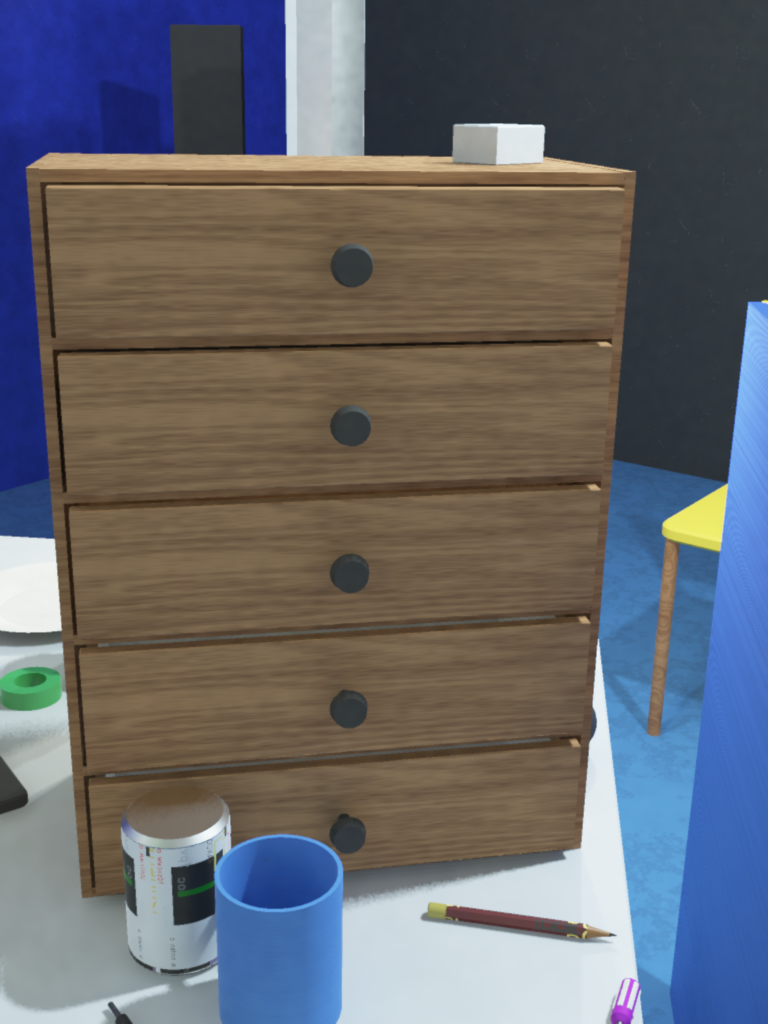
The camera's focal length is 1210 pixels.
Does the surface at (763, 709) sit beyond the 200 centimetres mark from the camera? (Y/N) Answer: N.
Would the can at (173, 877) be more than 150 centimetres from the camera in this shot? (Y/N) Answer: N.
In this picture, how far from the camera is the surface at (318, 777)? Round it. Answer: 91 centimetres.
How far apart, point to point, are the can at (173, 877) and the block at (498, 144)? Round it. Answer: 56 centimetres.
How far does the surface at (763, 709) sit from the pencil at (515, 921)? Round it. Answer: 47 centimetres.
